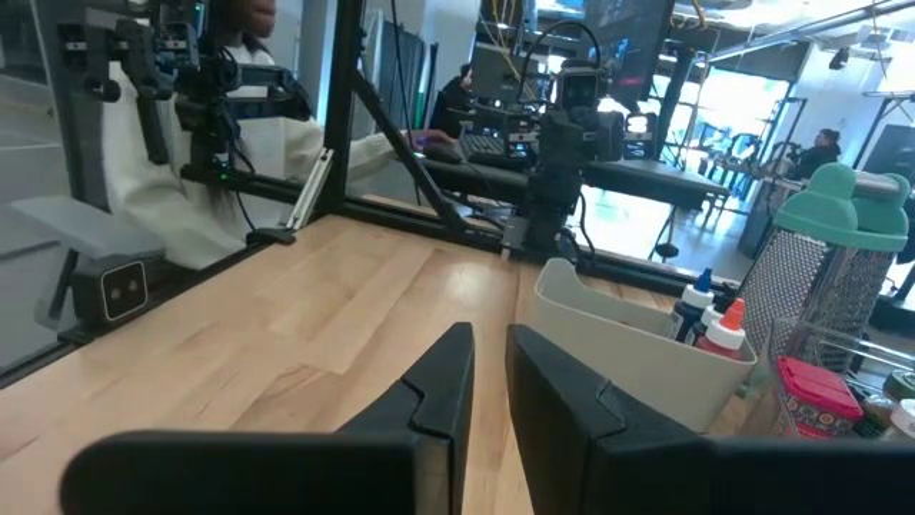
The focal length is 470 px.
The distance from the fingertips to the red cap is 14.1 inches.
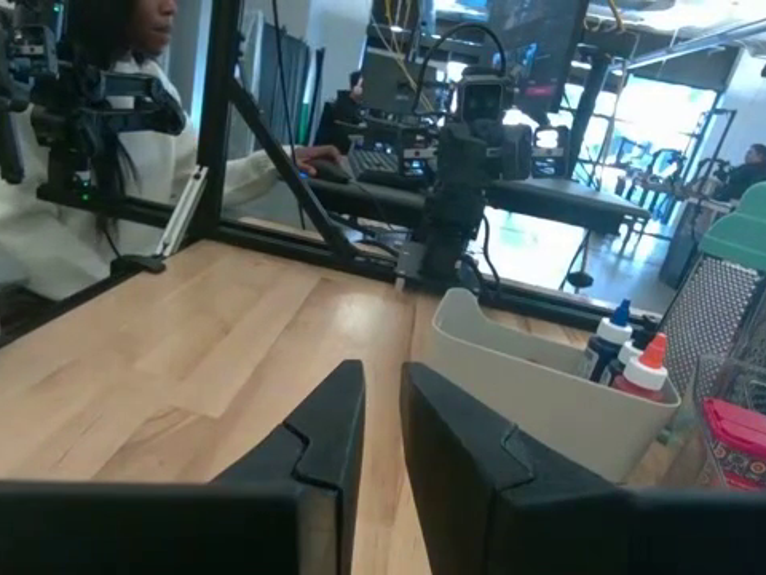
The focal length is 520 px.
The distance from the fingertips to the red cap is 14.1 inches.
